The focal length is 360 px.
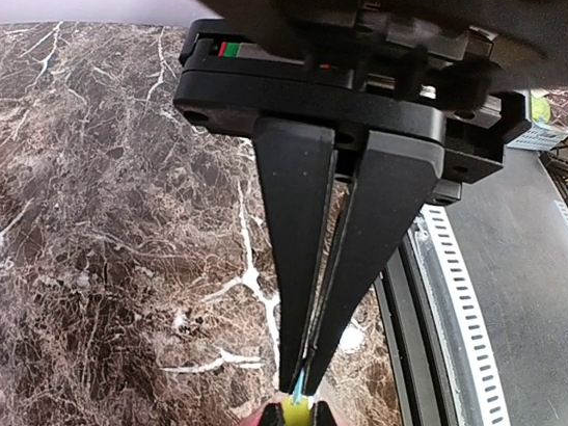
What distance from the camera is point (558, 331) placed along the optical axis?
342 millimetres

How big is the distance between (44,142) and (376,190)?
344 mm

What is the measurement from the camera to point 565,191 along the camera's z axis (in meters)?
0.566

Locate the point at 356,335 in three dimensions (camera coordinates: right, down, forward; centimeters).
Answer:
(5.9, 9.9, 27.6)

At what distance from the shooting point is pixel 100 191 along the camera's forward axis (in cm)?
28.5

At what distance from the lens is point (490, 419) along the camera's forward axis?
0.253 metres

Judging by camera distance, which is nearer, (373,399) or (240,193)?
(373,399)

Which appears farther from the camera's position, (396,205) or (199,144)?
(199,144)

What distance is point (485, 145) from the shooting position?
0.322ft

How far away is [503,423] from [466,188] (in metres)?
0.303

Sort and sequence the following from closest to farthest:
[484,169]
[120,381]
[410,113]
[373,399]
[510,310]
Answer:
1. [410,113]
2. [484,169]
3. [120,381]
4. [373,399]
5. [510,310]

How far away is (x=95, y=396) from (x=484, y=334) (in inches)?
13.81

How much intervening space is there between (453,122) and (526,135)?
0.608 meters

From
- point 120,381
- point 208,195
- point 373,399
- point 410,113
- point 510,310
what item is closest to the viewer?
point 410,113

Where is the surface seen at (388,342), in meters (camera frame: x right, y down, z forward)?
(0.089, 0.109, 0.280)

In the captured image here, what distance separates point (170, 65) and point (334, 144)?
410mm

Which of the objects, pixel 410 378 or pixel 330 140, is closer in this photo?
pixel 330 140

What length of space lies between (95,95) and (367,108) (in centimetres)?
37.6

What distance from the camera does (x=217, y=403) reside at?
8.48 inches

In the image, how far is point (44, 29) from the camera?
0.411 metres

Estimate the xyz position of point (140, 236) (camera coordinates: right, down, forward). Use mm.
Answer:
(-116, 18, 274)

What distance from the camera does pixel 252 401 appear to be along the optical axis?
223mm

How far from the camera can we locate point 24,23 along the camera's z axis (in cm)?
41.1
